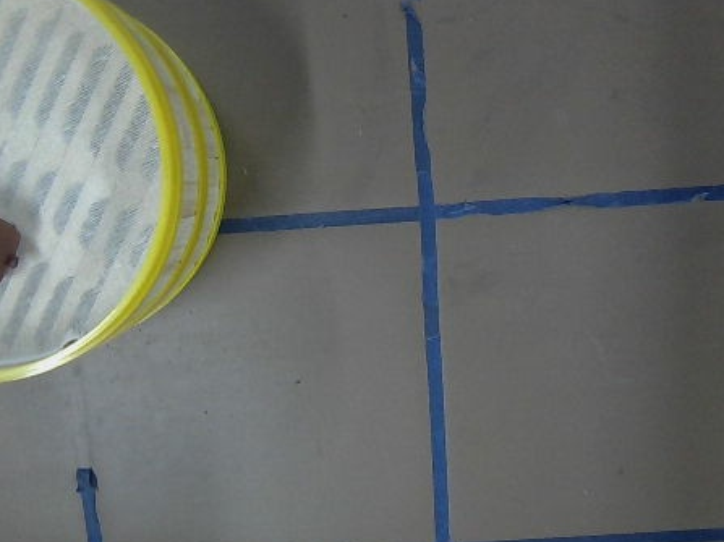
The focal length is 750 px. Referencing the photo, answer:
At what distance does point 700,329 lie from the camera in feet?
1.631

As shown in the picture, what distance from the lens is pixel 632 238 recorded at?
0.489m

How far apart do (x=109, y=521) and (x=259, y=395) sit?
142 millimetres

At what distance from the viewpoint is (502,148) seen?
0.486 metres

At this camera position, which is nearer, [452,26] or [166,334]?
[452,26]

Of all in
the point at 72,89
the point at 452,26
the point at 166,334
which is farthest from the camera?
the point at 166,334

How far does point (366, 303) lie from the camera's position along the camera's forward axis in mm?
504

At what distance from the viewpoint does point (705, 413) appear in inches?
19.91

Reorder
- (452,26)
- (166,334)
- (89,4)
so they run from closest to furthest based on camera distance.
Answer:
(89,4) → (452,26) → (166,334)

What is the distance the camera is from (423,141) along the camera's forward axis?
490mm

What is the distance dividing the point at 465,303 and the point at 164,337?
20.5 cm

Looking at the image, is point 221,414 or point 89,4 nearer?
point 89,4

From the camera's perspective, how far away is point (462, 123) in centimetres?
48.7

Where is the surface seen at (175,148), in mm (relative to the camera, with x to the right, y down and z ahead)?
(-93, -62, 384)

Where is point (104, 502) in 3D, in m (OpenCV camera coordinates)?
(-0.181, 0.163, 0.527)

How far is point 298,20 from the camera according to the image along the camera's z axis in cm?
48.6

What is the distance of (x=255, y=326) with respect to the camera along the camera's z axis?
51.0cm

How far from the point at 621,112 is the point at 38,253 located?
1.187 feet

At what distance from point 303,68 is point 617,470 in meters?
0.343

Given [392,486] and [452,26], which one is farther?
[392,486]

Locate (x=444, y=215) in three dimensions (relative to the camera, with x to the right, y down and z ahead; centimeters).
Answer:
(5.4, -3.6, 49.4)

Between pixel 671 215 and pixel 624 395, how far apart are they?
124mm

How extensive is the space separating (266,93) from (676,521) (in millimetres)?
405
